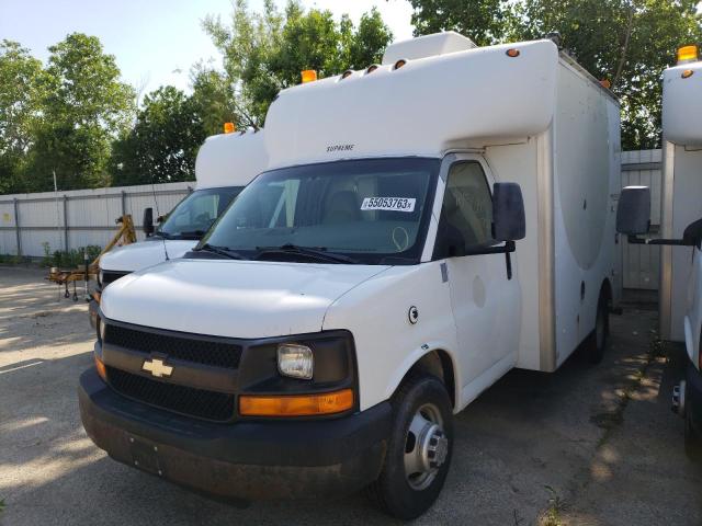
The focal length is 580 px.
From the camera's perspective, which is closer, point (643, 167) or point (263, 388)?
point (263, 388)

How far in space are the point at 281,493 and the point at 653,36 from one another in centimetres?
1253

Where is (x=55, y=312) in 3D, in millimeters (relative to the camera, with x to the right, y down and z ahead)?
(-5202, 878, 10141)

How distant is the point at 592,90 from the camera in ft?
18.9

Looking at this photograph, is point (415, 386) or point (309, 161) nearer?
point (415, 386)

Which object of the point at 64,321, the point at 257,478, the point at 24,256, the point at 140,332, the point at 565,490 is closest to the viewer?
the point at 257,478

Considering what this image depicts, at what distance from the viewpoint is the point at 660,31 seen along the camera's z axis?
11547 mm

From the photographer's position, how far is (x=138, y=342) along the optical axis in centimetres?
306

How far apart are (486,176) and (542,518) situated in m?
2.31

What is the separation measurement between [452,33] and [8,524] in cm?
478

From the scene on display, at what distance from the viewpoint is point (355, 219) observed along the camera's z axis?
3635mm

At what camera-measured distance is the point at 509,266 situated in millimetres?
4320

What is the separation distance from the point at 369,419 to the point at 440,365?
0.94 meters

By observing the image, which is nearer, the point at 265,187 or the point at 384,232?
the point at 384,232

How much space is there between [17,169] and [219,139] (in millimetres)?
33378

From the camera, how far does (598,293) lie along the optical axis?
596 cm

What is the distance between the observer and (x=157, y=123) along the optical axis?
25031 mm

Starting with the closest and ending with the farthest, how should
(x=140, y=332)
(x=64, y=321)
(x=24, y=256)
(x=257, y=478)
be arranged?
(x=257, y=478)
(x=140, y=332)
(x=64, y=321)
(x=24, y=256)

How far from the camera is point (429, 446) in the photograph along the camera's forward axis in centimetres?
319

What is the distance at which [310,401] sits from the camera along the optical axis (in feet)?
8.64

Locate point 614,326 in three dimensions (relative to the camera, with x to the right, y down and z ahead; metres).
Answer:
(3.69, 0.88, 8.05)

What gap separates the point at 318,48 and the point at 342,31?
1.15m

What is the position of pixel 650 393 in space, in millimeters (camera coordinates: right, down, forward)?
(2759, 1206, 5301)
